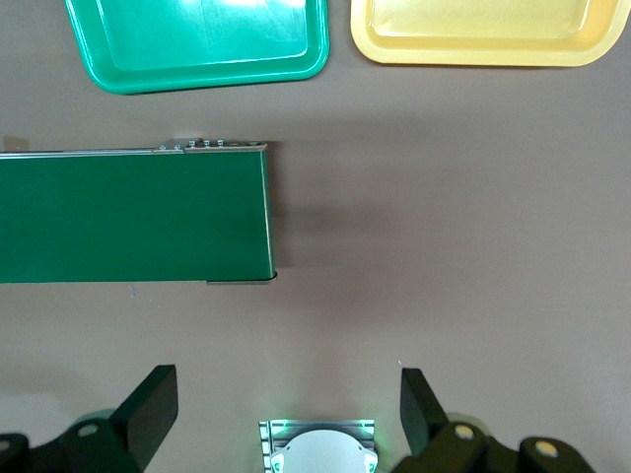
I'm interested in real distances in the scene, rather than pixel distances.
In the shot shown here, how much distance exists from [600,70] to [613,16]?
5.6 cm

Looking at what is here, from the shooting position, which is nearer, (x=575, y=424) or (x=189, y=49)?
(x=189, y=49)

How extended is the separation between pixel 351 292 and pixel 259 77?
29.8 centimetres

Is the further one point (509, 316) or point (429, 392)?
point (509, 316)

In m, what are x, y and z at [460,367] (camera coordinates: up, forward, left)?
(-0.200, 0.587, -0.221)

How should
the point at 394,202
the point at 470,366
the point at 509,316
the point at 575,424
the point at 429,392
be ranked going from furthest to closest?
the point at 575,424, the point at 470,366, the point at 509,316, the point at 394,202, the point at 429,392

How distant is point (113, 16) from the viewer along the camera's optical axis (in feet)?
1.281

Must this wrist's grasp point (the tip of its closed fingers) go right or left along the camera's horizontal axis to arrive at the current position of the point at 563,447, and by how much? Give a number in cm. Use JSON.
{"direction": "right", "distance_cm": 7.2}

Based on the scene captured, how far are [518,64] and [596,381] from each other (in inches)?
20.18

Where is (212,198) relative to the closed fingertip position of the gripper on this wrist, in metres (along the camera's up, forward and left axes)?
(0.102, 0.239, 0.101)

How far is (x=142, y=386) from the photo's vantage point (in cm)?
13.0

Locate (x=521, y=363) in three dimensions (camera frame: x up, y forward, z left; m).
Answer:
(-0.192, 0.582, -0.312)

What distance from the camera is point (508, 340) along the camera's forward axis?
56.4 centimetres

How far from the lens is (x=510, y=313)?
543mm

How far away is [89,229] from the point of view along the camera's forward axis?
41.7 centimetres

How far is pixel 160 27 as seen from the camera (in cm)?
39.4

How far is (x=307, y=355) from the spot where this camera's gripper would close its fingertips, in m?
0.434

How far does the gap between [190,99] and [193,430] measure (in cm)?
54.8

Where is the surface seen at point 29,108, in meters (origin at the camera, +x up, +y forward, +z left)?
(0.148, 0.432, 0.330)

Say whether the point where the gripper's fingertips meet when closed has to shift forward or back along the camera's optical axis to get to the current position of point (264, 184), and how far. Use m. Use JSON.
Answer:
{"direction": "forward", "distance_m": 0.236}

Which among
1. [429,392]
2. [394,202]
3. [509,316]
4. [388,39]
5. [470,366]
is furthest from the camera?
[470,366]

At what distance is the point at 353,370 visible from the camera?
59.3 cm

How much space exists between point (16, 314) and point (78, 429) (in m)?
0.593

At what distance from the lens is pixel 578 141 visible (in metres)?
0.437

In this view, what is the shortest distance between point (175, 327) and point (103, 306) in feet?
0.352

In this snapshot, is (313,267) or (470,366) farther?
(470,366)

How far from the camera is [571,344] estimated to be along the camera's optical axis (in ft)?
1.852
